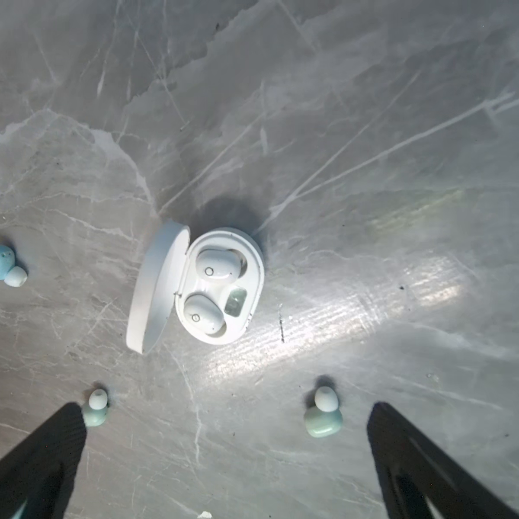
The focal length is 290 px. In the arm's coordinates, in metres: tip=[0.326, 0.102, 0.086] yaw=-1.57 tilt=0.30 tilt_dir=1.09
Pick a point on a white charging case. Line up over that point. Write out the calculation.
White charging case: pixel (238, 251)
Spot straight below the gripper: (250, 325)
Offset right in the image ≈ -0.007 m
Offset up in the image ≈ 0.035 m
Image right, in the arm's axes = (cos(yaw), sin(yaw)) = (cos(-1.57), sin(-1.57)) = (0.001, -1.000)
Image up, in the arm's axes = (-sin(yaw), cos(yaw)) = (1.000, 0.001)
Move = offset right × image right + offset up × image up = -0.007 × (0.001, -1.000) + 0.035 × (1.000, 0.001) = (0.035, 0.007) m
Goal = tip + move = (0.326, 0.102) + (0.035, 0.007) = (0.361, 0.109) m
Distance to move = √(0.035² + 0.007²) = 0.036 m
Already lined up (within 0.02 m)? 0.036 ≥ 0.02, so no
